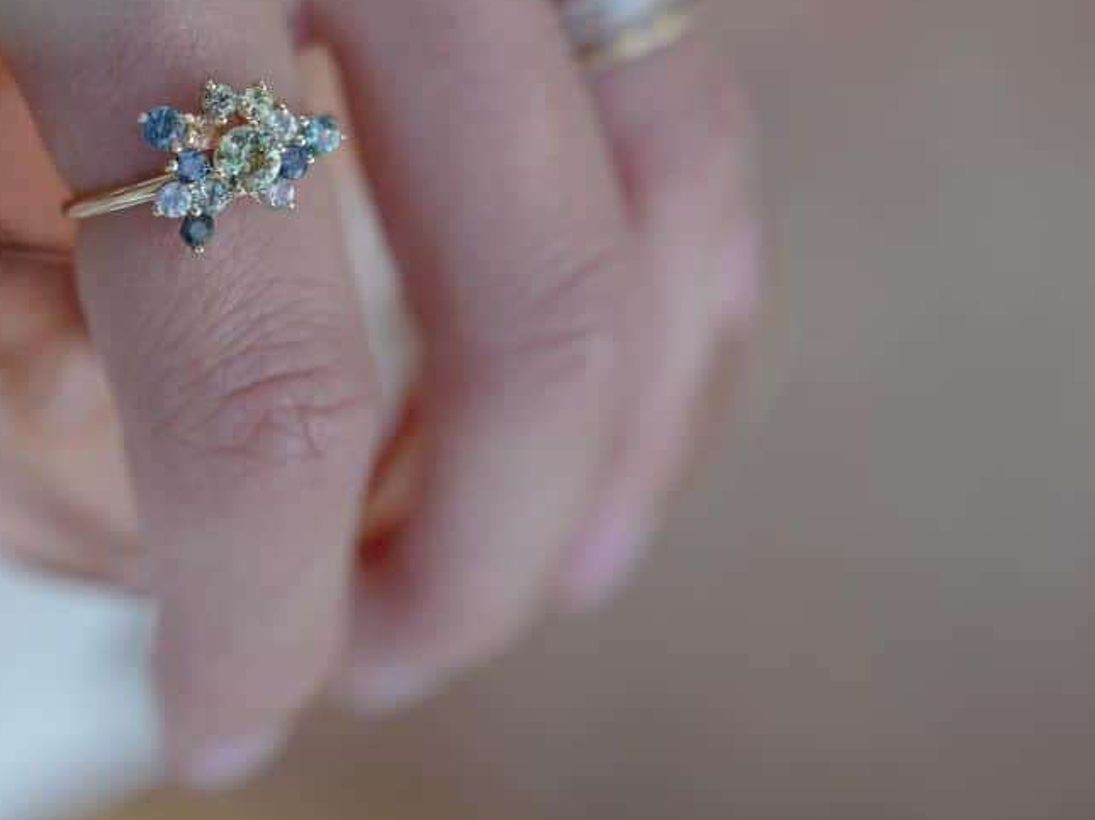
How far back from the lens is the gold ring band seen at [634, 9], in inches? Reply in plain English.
The gold ring band seen at [634, 9] is at a depth of 9.4 in.
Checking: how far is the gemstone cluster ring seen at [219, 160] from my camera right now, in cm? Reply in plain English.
Seen from the camera, the gemstone cluster ring seen at [219, 160] lies at a depth of 18.6 cm.
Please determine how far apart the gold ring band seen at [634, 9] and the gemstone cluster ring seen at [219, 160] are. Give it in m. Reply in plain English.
Going straight from the gold ring band seen at [634, 9] to the gemstone cluster ring seen at [219, 160] covers 0.066 m.
